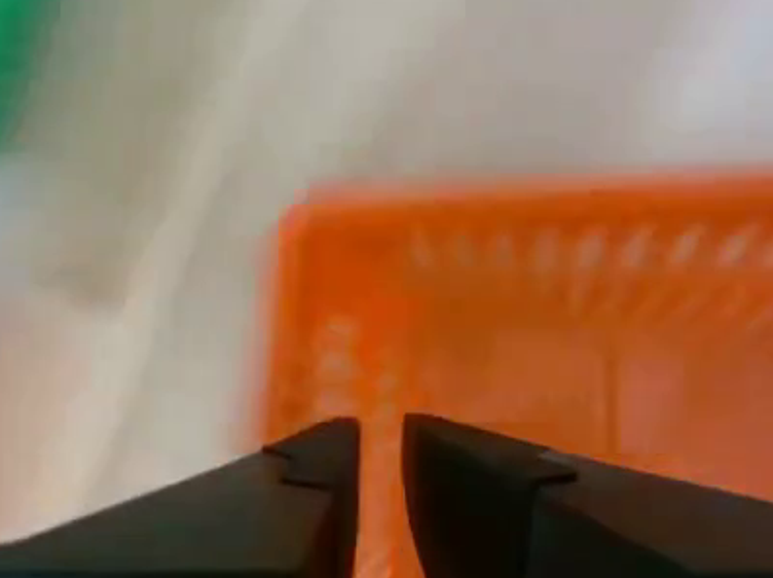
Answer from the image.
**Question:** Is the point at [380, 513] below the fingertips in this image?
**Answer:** Yes.

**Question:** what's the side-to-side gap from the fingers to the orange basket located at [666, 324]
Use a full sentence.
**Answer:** Centering the tool tip on the orange basket located at [666, 324] calls for a sideways translation of 6.1 cm right.

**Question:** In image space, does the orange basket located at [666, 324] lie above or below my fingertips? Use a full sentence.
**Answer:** In the photo, the orange basket located at [666, 324] is above the fingertips.

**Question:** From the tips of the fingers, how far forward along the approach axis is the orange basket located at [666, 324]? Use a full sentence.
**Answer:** Looking down the gripper's axis, the fingertips are behind the orange basket located at [666, 324] by 2.4 cm.

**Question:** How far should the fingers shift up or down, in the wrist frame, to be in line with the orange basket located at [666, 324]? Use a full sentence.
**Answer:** In the gripper frame, the vertical correction needed to align with the orange basket located at [666, 324] is 1.6 cm up.

